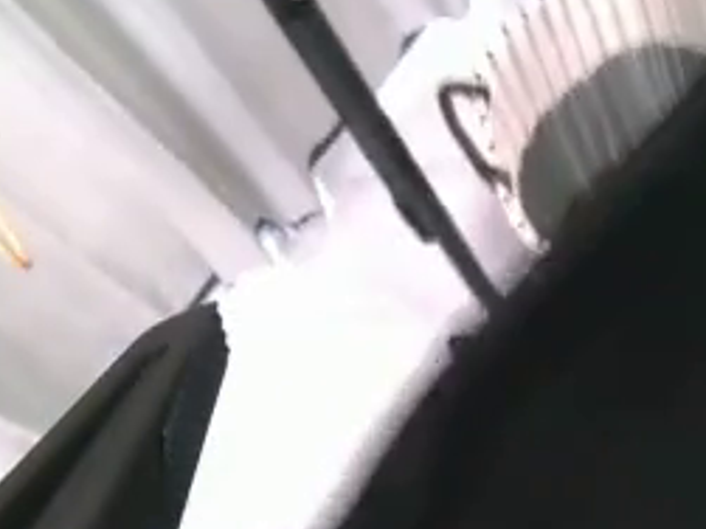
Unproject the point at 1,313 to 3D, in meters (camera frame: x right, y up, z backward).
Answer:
(-0.507, -0.077, -1.441)

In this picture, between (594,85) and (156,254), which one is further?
(156,254)

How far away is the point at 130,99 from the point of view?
4.608 ft

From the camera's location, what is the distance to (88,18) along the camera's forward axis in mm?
1328

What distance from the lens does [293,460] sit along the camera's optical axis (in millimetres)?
1414

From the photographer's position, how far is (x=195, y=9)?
143.2cm

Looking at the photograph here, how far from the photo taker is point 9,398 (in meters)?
1.431

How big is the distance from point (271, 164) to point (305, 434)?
455 mm

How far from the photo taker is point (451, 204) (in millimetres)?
1564

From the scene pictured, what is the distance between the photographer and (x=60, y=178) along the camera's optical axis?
142.5 cm

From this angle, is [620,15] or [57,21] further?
[57,21]

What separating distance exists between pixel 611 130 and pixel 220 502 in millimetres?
802

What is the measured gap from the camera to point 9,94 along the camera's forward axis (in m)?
1.319

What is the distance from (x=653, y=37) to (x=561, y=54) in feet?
0.420

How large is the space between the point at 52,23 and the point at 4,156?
0.192 m

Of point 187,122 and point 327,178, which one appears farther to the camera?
point 327,178

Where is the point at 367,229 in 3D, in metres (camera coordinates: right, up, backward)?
(0.030, 0.058, -1.617)

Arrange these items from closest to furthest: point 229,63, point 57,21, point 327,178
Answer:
point 57,21
point 229,63
point 327,178

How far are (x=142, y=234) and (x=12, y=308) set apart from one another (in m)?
0.225

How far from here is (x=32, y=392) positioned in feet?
4.829

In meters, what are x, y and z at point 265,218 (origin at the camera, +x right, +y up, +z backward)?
(-0.143, 0.077, -1.646)

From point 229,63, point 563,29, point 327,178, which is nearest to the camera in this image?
point 563,29

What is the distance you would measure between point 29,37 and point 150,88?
18.5 cm
